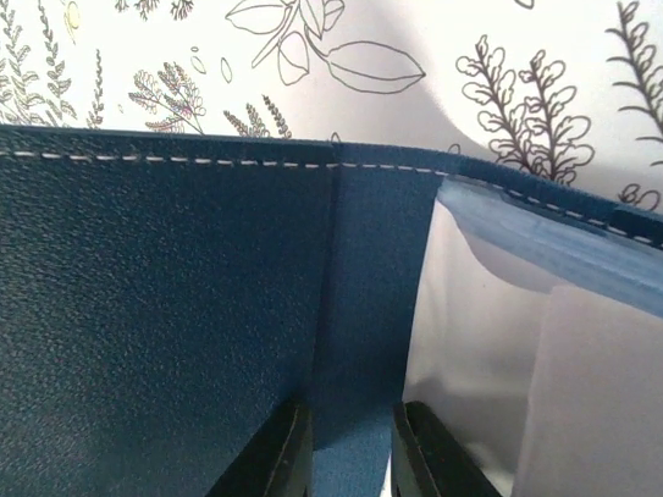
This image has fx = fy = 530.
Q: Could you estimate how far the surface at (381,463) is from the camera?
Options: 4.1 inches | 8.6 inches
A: 4.1 inches
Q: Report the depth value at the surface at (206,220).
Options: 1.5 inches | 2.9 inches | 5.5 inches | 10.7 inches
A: 2.9 inches
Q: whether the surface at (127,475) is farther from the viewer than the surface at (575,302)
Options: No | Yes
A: Yes
